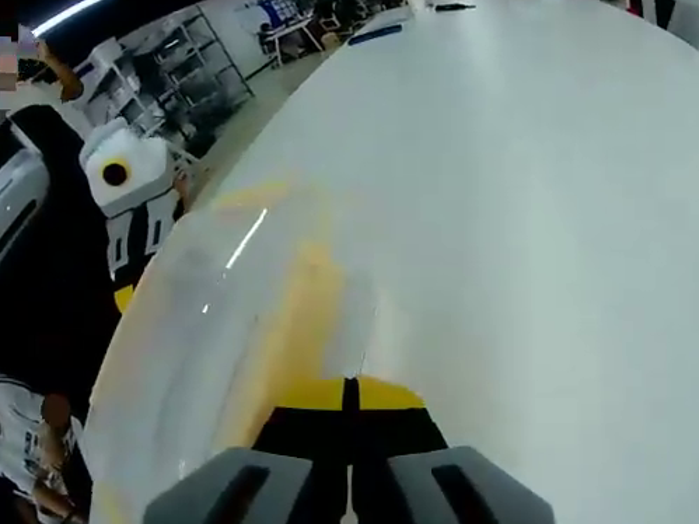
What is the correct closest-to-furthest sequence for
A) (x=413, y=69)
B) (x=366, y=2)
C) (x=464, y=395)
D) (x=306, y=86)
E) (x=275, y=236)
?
1. (x=464, y=395)
2. (x=275, y=236)
3. (x=413, y=69)
4. (x=306, y=86)
5. (x=366, y=2)

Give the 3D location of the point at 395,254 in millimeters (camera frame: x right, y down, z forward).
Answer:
(33, -5, 209)

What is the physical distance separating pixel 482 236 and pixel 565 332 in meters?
0.09

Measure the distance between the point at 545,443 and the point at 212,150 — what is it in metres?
3.83

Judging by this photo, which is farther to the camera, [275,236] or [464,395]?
[275,236]

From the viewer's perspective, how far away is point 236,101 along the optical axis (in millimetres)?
4104

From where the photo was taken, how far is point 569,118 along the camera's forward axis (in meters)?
0.22

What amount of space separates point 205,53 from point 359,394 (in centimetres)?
526.6

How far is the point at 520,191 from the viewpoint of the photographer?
0.639 ft

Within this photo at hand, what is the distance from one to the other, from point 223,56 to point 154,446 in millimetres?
5327

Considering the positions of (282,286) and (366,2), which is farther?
(366,2)

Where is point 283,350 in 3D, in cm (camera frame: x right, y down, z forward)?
(-4.6, 6.3, 19.9)

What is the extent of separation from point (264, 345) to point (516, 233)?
19.7 centimetres

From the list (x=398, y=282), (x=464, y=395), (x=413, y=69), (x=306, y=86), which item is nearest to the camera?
(x=464, y=395)

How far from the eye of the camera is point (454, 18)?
2.030 ft

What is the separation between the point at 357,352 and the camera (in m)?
0.17

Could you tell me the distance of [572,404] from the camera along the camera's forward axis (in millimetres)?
105

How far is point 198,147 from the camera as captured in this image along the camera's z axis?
3296mm

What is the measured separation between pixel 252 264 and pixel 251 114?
3.94m

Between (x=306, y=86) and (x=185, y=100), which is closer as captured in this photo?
(x=306, y=86)

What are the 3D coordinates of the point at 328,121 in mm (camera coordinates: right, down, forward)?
(-30, -205, 396)

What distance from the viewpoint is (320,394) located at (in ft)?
0.31

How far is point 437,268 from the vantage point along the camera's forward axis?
7.39 inches
